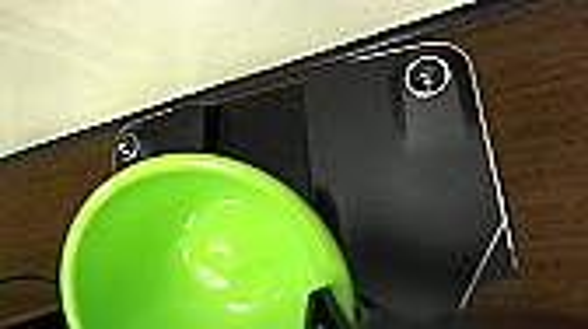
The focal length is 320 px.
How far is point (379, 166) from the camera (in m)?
0.42
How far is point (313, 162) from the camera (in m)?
0.46
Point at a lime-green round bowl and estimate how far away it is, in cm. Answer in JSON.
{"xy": [201, 250], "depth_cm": 17.6}
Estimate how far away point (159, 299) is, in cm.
16.4
